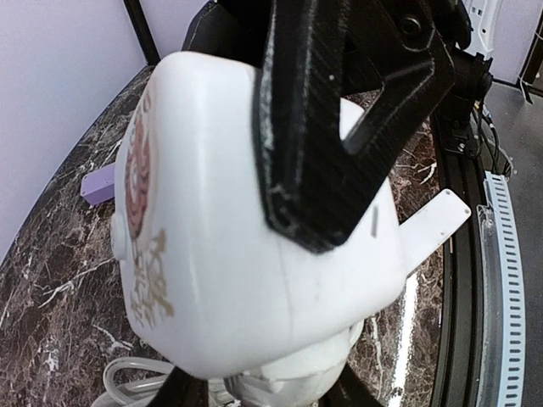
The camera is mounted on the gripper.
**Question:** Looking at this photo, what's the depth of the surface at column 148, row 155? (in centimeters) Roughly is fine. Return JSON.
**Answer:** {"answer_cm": 4}

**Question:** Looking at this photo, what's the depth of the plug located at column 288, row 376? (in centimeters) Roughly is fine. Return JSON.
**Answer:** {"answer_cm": 5}

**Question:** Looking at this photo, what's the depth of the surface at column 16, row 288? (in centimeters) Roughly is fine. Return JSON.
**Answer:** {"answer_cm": 36}

